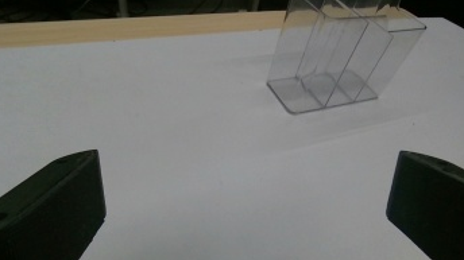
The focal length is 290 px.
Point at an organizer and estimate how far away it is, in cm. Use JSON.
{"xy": [348, 38], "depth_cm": 25.5}
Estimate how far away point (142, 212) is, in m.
0.211
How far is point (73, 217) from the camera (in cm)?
7.3
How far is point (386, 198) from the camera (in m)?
0.247
